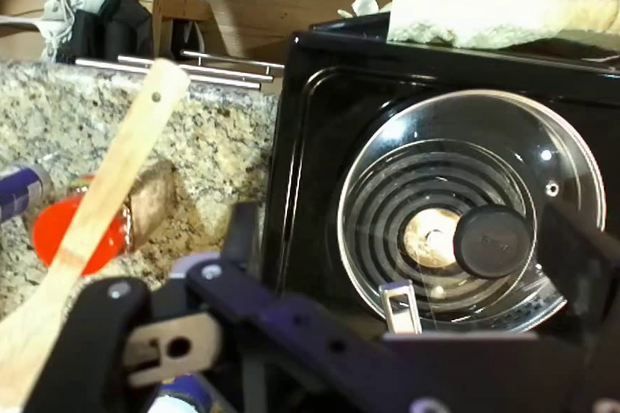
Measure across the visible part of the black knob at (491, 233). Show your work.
Actual size ≈ 5.2 cm
Endpoints: (489, 205), (495, 279)
Size in pixels = √((495 − 489)² + (279 − 205)²) = 74 px
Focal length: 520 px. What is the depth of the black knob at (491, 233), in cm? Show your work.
Distance = focal length × actual size / size in pixels = 520 × 5.2 / 74 = 36.5 cm
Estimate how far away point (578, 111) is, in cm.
41.5
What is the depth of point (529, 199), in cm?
41.7
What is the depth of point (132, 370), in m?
0.095
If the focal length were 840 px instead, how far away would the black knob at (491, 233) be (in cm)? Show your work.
Distance = focal length × actual size / size in pixels = 840 × 5.2 / 74 = 59.0 cm
